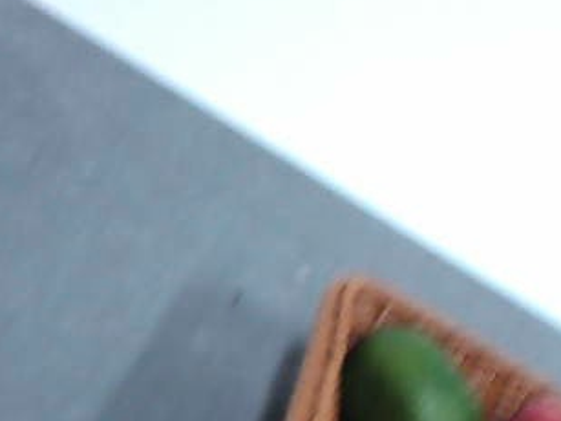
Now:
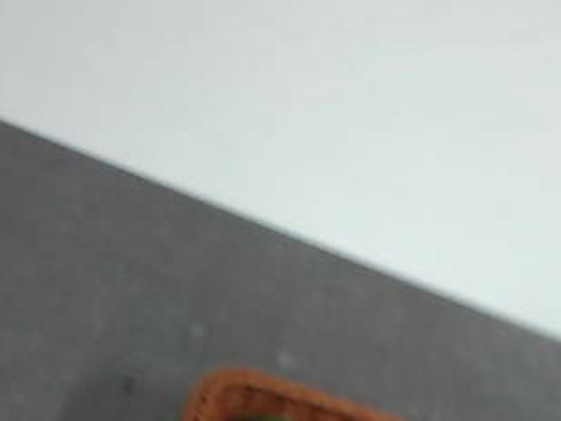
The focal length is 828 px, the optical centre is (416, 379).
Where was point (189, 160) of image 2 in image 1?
[301, 126]
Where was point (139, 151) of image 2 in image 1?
[253, 109]
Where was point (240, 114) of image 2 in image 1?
[362, 85]
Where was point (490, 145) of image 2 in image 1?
out of view
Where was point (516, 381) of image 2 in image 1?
out of view
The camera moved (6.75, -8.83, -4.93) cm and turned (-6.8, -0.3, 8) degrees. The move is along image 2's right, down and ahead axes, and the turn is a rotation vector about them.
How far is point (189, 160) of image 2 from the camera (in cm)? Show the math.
In image 1: (301, 126)
Lens distortion: small
Corrected for the turn = (301, 126) rotated by (6.8, 0.3, -8) degrees = (258, 34)
Shift in y = 34 − 160 = -126 px
Pixels from centre = 34 − 379 = -345 px
Depth = (focal length × move down − pixels from centre × move ahead) / shift = (828 × (-8.83) − (-345) × (-4.93)) / (-126) = (-7311.24 − 1700.85) / (-126) = -9012.09 / (-126) = 71.5 cm
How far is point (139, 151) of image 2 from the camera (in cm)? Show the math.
In image 1: (253, 109)
Lens distortion: small
Corrected for the turn = (253, 109) rotated by (6.8, 0.3, -8) degrees = (205, 23)
Shift in y = 23 − 151 = -128 px
Pixels from centre = 23 − 379 = -356 px
Depth = (focal length × move down − pixels from centre × move ahead) / shift = (828 × (-8.83) − (-356) × (-4.93)) / (-128) = (-7311.24 − 1755.08) / (-128) = -9066.32 / (-128) = 70.8 cm
